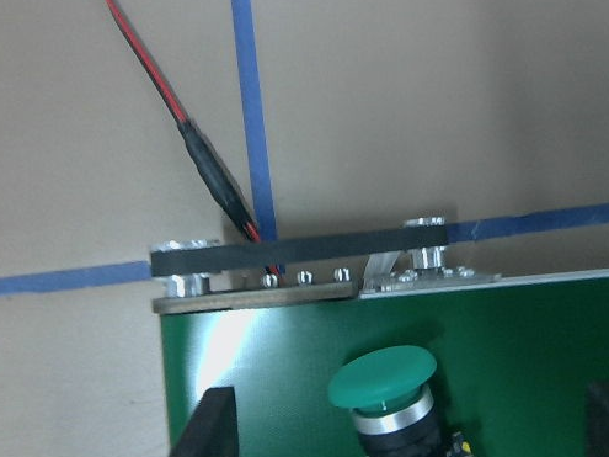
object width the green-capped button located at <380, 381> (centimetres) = 2.2
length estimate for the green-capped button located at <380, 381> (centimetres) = 4.1
